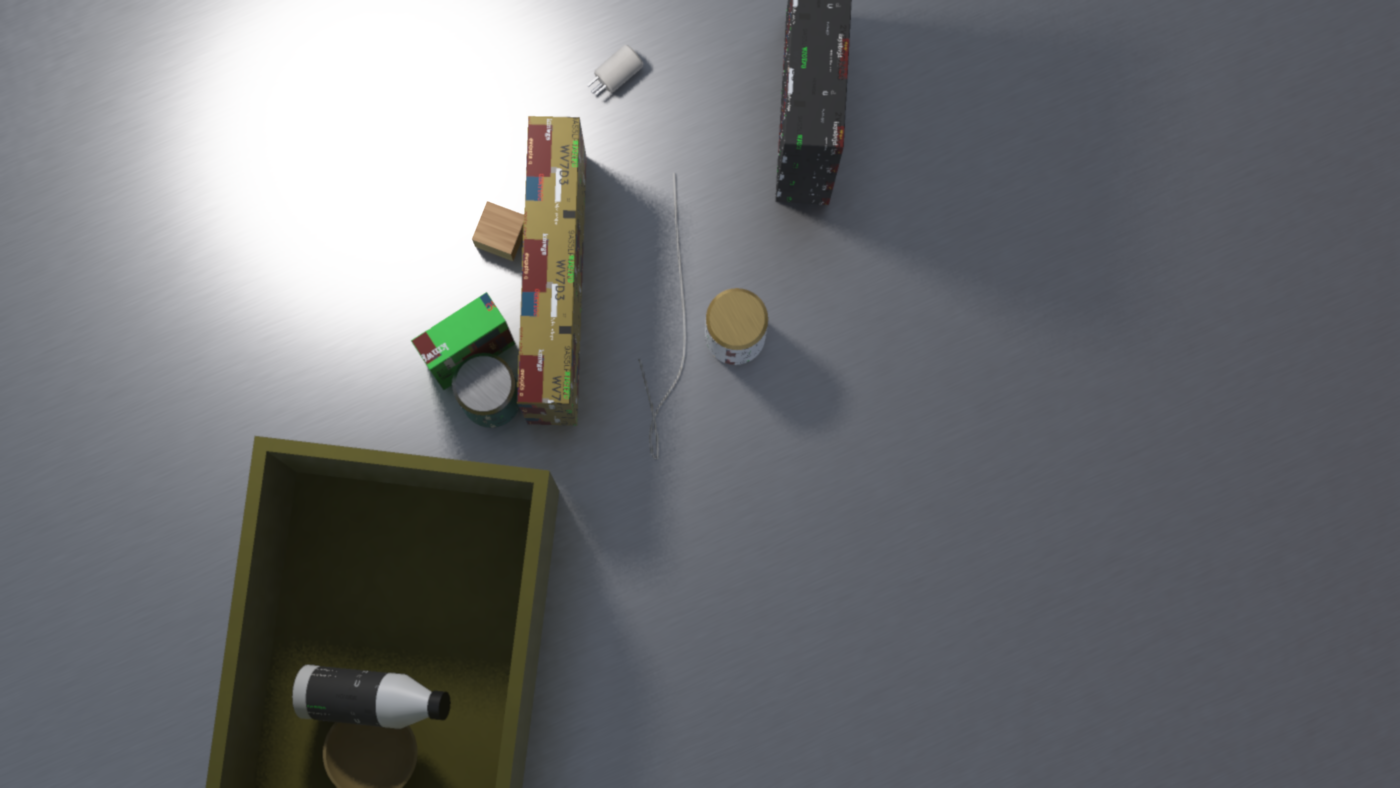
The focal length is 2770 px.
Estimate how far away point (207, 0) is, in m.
3.080
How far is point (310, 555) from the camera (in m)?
3.000
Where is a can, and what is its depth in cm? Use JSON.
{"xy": [736, 326], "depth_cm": 291.3}
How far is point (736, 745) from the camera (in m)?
2.979
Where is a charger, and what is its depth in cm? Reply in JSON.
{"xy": [616, 70], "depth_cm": 303.9}
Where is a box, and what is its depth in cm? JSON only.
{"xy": [552, 271], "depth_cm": 284.8}
